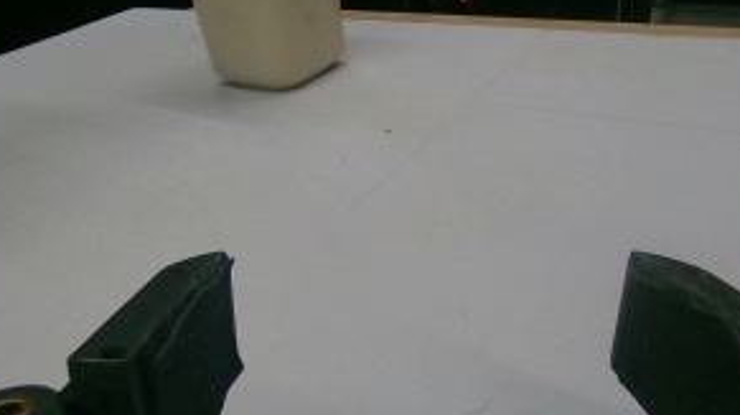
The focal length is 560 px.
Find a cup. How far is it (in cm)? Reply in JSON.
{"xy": [268, 24], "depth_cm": 35.1}
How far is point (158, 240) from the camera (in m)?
0.252
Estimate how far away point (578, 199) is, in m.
0.243
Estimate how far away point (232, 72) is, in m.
0.389
